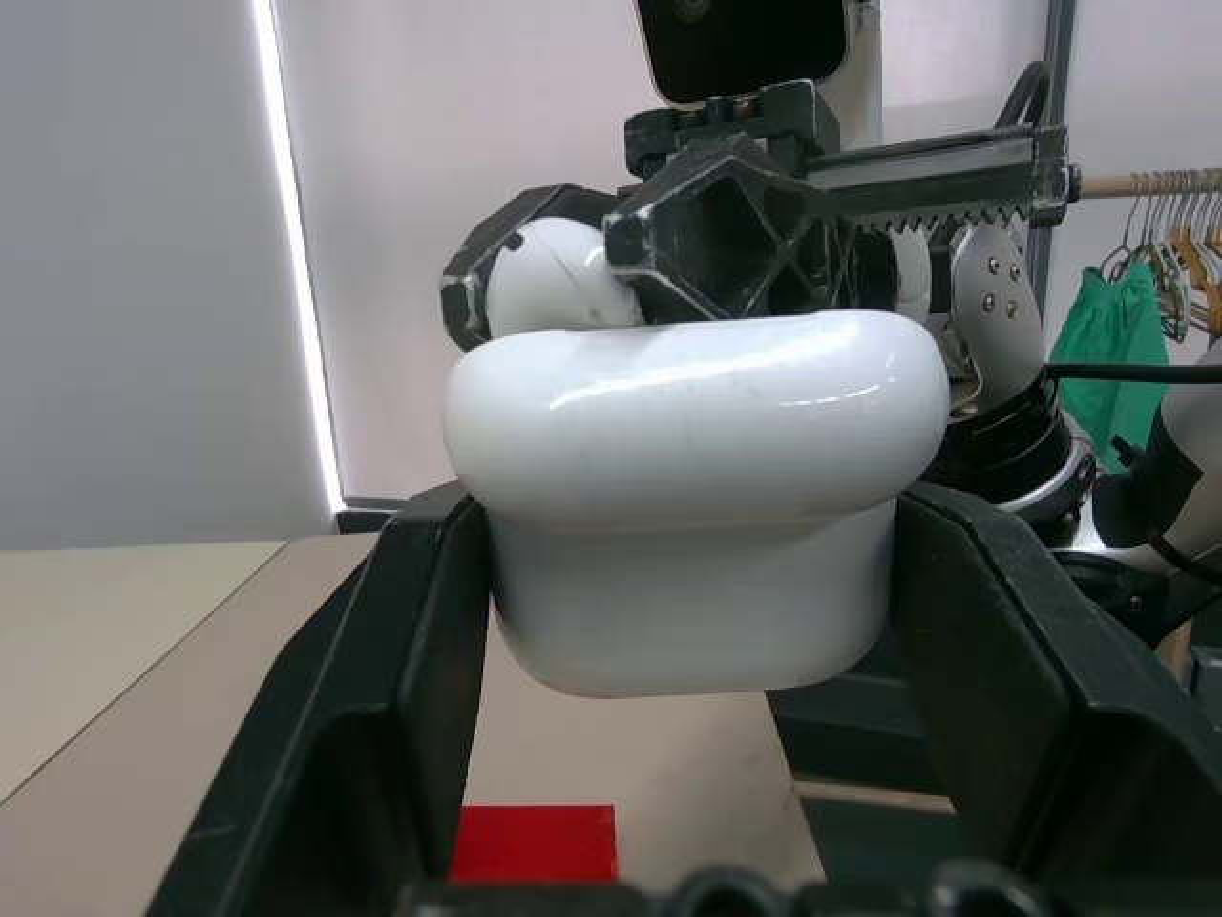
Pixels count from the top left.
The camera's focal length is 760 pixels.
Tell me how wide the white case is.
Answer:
44 mm
